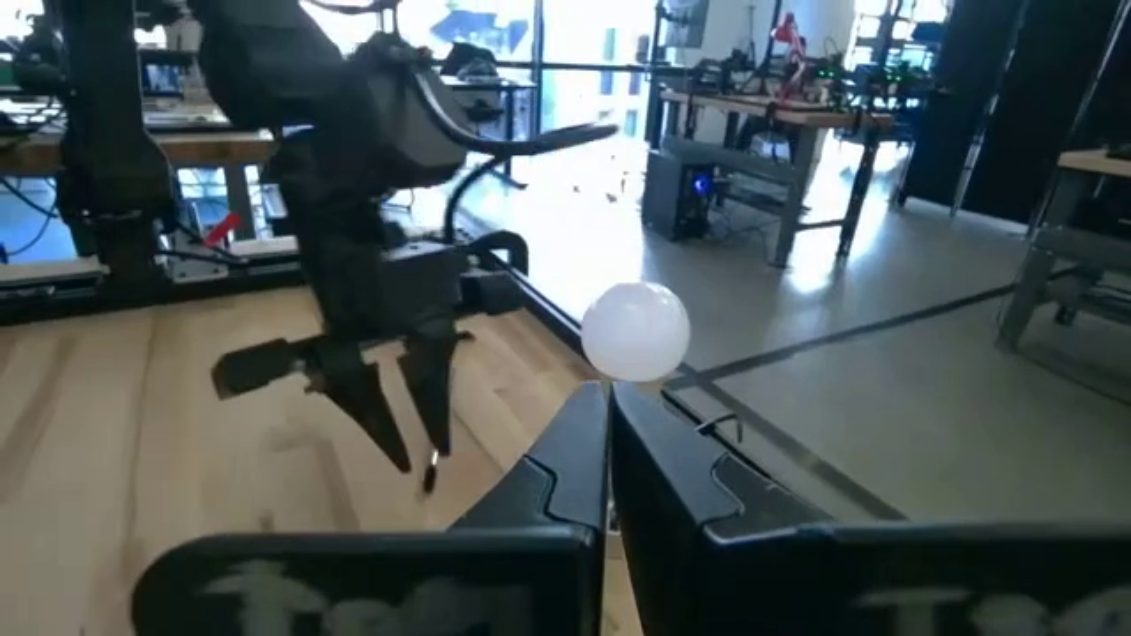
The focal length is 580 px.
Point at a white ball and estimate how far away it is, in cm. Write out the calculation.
Location: (633, 324)
Edges: (582, 332), (688, 332)
Size in the image = 688 − 582 = 106 px
Real size ≈ 5.6 cm
Distance = focal length × real size ÷ size in the image = 580 × 5.6 ÷ 106 = 30.6 cm
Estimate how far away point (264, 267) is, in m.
0.647
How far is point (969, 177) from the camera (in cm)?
407.3
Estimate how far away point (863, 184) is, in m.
3.353
